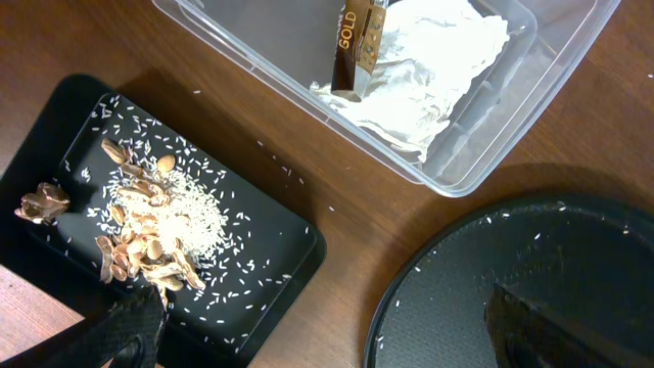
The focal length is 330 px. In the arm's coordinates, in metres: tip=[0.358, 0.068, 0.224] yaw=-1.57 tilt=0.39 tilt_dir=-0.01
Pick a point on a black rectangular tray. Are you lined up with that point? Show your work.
Black rectangular tray: pixel (51, 254)
Spot straight below the gripper: (325, 202)
Gap right in the picture ≈ -0.272 m
Gap up in the picture ≈ -0.055 m
Picture right, in the arm's axes = (cos(yaw), sin(yaw)) = (cos(-1.57), sin(-1.57)) = (0.001, -1.000)
Picture up, in the arm's axes = (-sin(yaw), cos(yaw)) = (1.000, 0.001)
Move = gap right × picture right + gap up × picture up = -0.272 × (0.001, -1.000) + (-0.055) × (1.000, 0.001) = (-0.055, 0.272) m
Target = tip + move = (0.358, 0.068) + (-0.055, 0.272) = (0.303, 0.340) m
Length of the move = √((-0.055)² + 0.272²) = 0.278 m
Lined up (within 0.02 m)? 0.278 ≥ 0.02, so no
